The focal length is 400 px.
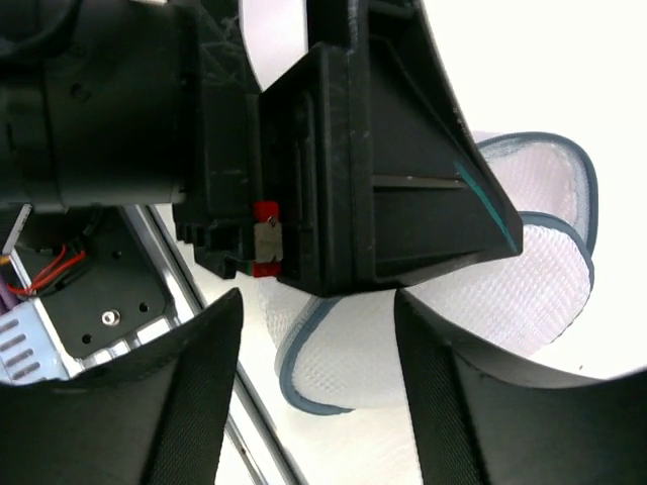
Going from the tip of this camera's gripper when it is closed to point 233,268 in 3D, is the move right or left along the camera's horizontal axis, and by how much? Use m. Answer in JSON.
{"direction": "left", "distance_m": 0.022}

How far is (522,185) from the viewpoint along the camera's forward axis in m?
0.168

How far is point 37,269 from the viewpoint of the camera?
0.254 meters

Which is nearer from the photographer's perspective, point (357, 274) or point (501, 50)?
point (357, 274)

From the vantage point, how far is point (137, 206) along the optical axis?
0.275 metres

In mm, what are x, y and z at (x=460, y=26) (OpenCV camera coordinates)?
(113, -176, 318)

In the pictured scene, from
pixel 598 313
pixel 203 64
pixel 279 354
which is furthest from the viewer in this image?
pixel 598 313

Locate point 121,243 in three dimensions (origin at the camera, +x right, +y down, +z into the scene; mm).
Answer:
(-133, 0, 263)

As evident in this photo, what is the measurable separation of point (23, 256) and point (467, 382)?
286mm

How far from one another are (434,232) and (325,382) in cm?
11.2

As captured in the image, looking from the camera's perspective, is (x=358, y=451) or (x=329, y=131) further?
(x=358, y=451)

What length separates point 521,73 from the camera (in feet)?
1.035

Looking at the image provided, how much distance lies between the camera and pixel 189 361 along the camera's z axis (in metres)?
0.090

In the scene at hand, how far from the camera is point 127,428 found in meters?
0.062

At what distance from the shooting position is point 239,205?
9.4cm

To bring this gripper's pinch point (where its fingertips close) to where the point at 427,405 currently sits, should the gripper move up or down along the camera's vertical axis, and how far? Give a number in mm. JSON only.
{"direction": "down", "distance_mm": 22}

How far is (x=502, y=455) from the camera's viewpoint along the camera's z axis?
0.062m

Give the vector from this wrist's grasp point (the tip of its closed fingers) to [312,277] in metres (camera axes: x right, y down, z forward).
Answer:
(0.000, -0.013, -0.063)

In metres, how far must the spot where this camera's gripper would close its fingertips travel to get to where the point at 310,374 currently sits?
0.053

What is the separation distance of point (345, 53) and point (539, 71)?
312 mm

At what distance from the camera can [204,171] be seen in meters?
0.091

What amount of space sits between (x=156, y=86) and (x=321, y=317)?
10.6 cm

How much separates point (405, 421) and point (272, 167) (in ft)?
0.754

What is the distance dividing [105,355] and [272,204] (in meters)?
0.220

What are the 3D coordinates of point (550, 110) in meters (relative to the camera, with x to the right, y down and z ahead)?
(0.183, -0.106, 0.313)

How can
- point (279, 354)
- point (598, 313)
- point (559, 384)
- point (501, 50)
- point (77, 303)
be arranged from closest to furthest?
point (559, 384) → point (279, 354) → point (77, 303) → point (598, 313) → point (501, 50)

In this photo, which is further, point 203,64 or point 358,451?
point 358,451
